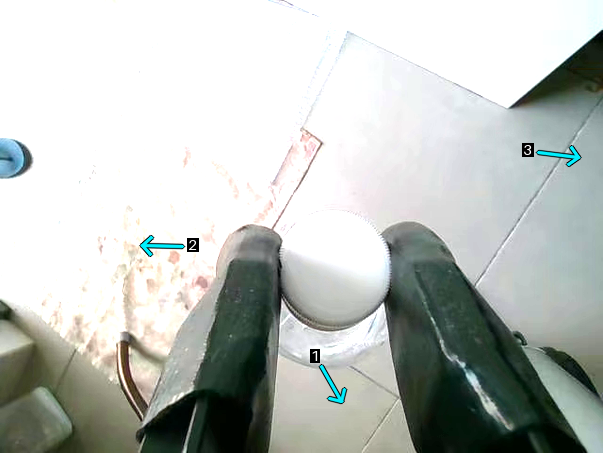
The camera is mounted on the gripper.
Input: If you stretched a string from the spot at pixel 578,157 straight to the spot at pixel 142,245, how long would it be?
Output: 77.4 cm.
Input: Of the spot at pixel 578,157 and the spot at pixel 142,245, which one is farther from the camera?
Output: The spot at pixel 142,245.
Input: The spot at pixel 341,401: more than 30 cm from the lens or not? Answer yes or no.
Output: Yes.
